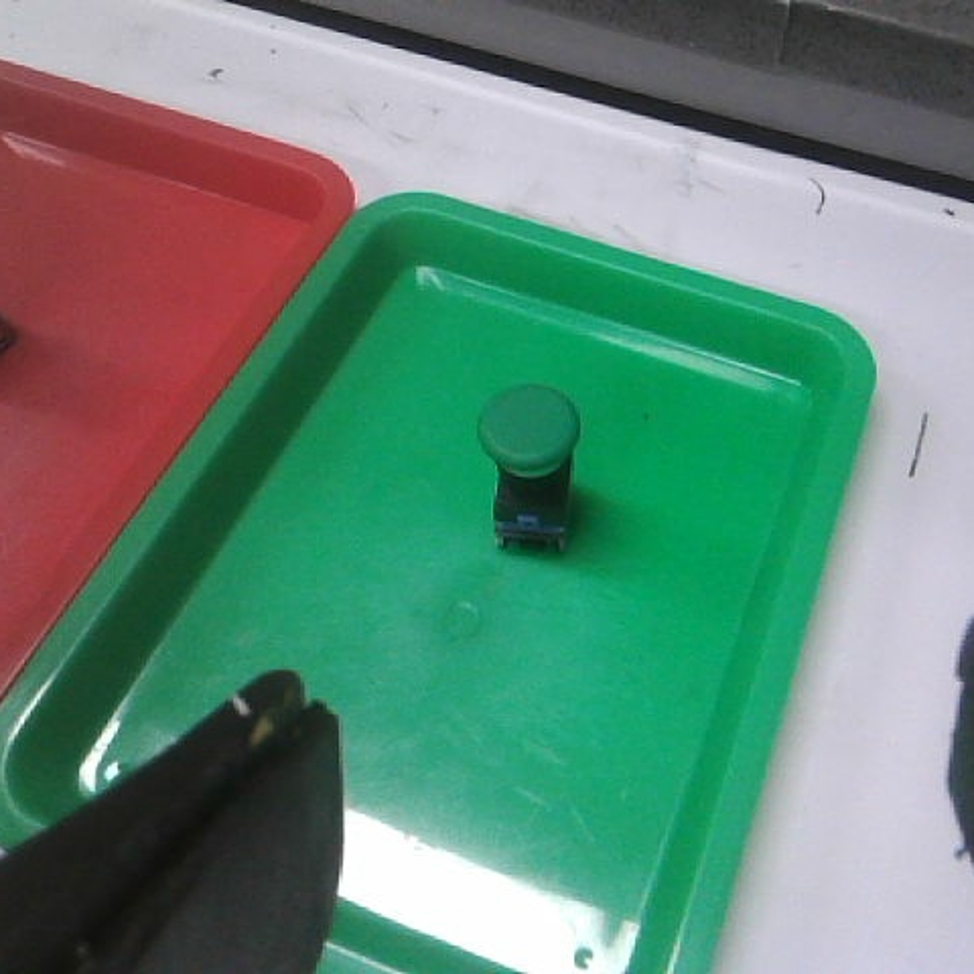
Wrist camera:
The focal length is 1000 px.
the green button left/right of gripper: left
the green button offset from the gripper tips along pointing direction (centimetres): 24.9
